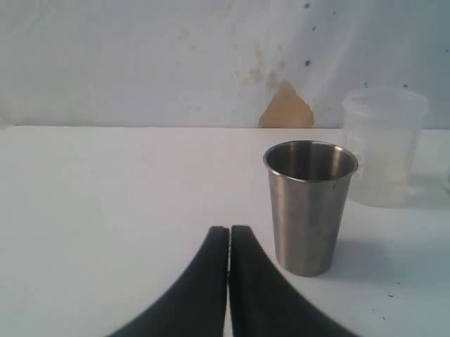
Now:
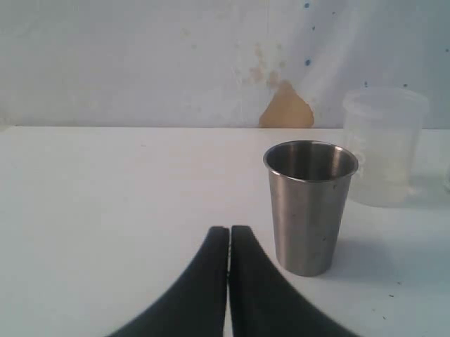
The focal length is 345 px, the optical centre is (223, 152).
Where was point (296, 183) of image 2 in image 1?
[296, 183]
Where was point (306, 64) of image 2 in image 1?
[306, 65]
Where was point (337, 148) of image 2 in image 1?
[337, 148]
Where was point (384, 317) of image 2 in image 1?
[384, 318]
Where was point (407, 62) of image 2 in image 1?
[407, 63]
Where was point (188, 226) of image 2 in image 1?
[188, 226]
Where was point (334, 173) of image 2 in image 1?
[334, 173]
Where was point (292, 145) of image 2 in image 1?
[292, 145]
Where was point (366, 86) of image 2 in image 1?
[366, 86]
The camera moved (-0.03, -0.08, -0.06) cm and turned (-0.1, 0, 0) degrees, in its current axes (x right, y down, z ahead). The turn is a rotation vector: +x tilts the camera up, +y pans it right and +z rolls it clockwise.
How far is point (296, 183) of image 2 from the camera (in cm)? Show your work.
Match in image 1: (296, 183)
Lens distortion: small
Corrected for the turn = (296, 183) rotated by (0.1, 0, 0) degrees = (296, 182)
Shift in y = 182 - 183 = -1 px, too small to triangulate
Depth by eye ≈ 29.5 cm
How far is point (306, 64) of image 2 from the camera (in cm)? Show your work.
Match in image 1: (306, 65)
Lens distortion: small
Corrected for the turn = (306, 65) rotated by (0.1, 0, 0) degrees = (306, 64)
Shift in x = 306 - 306 = 0 px, too small to triangulate
Depth by eye ≈ 63.1 cm
